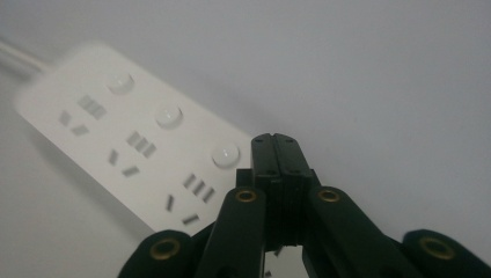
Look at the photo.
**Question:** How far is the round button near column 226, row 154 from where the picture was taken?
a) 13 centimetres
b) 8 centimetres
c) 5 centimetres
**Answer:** a

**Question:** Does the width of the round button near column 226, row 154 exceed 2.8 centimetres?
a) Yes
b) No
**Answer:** b

